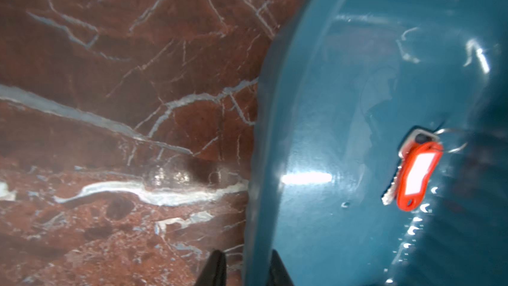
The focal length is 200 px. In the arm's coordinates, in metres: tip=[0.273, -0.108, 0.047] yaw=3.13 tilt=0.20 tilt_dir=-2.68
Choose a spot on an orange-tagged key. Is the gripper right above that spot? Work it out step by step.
Orange-tagged key: at (420, 162)
Where the gripper would land: (233, 208)
Gap right in the picture ~ 0.124 m
Gap up in the picture ~ 0.023 m
Picture right, in the arm's axes = (cos(yaw), sin(yaw)) = (cos(3.13), sin(3.13)) = (-1.000, 0.012)
Picture up, in the arm's axes = (-sin(yaw), cos(yaw)) = (-0.012, -1.000)
Move = gap right * picture right + gap up * picture up = 0.124 * (-1.000, 0.012) + 0.023 * (-0.012, -1.000) = (-0.124, -0.022) m
Goal = tip + move = (0.273, -0.108) + (-0.124, -0.022) = (0.149, -0.130) m
Distance to move = sqrt((-0.124)**2 + (-0.022)**2) = 0.126 m
Lined up (within 0.02 m)? 0.126 >= 0.02, so no
